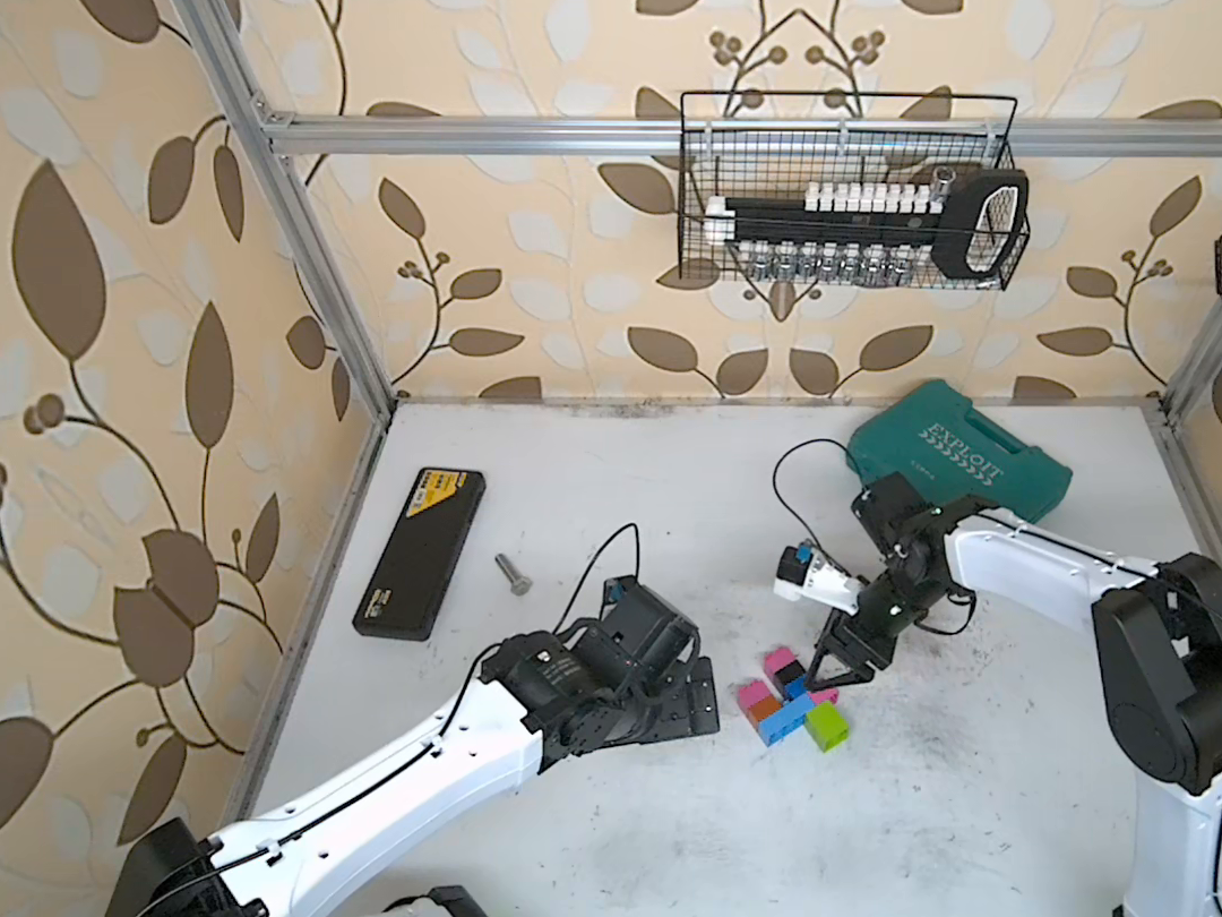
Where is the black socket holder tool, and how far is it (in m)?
(971, 224), 0.853 m
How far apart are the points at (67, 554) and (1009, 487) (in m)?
1.000
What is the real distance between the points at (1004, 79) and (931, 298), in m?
0.291
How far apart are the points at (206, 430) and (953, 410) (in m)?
0.907
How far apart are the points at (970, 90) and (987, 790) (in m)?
0.757
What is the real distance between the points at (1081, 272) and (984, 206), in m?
0.333
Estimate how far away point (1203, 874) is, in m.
0.596
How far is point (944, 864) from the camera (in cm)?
83.0
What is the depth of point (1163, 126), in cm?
91.8
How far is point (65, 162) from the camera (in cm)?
68.5
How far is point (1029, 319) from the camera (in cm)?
114.4
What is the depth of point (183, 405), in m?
0.836
